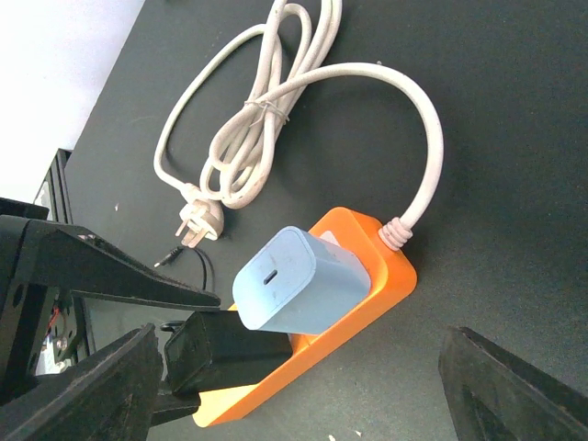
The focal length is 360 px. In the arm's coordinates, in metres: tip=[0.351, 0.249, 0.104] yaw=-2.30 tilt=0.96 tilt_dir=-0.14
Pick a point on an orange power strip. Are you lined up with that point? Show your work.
Orange power strip: at (392, 275)
Spot straight below the gripper: (429, 339)
Offset right in the image ≈ -0.004 m
Offset up in the image ≈ 0.027 m
Image right, in the arm's axes = (cos(yaw), sin(yaw)) = (cos(-2.30), sin(-2.30)) = (-0.666, -0.746)
Image up, in the arm's axes = (-sin(yaw), cos(yaw)) = (0.746, -0.666)
Move = offset right × image right + offset up × image up = -0.004 × (-0.666, -0.746) + 0.027 × (0.746, -0.666) = (0.023, -0.015) m
Goal = tip + move = (0.351, 0.249) + (0.023, -0.015) = (0.374, 0.234) m
Length of the move = √(0.023² + (-0.015)²) = 0.027 m
Lined up (within 0.02 m)? 0.027 ≥ 0.02, so no
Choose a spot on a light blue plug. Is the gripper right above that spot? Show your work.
Light blue plug: at (303, 282)
Spot straight below the gripper: (429, 339)
Offset right in the image ≈ -0.018 m
Offset up in the image ≈ 0.020 m
Image right, in the arm's axes = (cos(yaw), sin(yaw)) = (cos(-2.30), sin(-2.30)) = (-0.666, -0.746)
Image up, in the arm's axes = (-sin(yaw), cos(yaw)) = (0.746, -0.666)
Move = offset right × image right + offset up × image up = -0.018 × (-0.666, -0.746) + 0.020 × (0.746, -0.666) = (0.027, 0.000) m
Goal = tip + move = (0.351, 0.249) + (0.027, 0.000) = (0.378, 0.249) m
Length of the move = √(0.027² + 0.000²) = 0.027 m
Lined up (within 0.02 m)? 0.027 ≥ 0.02, so no
